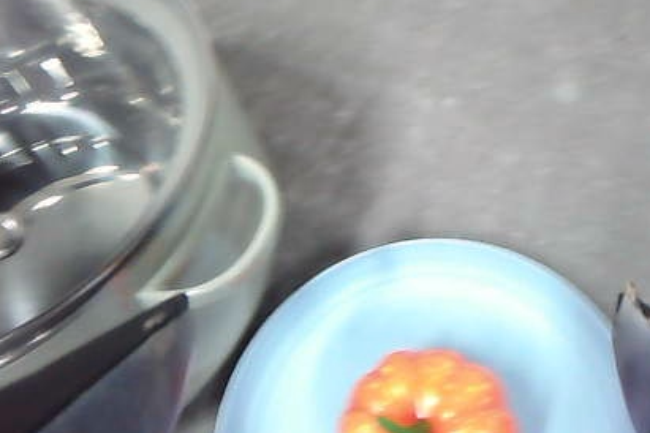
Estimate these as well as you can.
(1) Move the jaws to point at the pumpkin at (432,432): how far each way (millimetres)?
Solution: 12 mm right / 134 mm down.
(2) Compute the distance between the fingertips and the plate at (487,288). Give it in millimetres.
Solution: 252 mm.
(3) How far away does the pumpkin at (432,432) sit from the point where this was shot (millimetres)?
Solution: 296 mm.
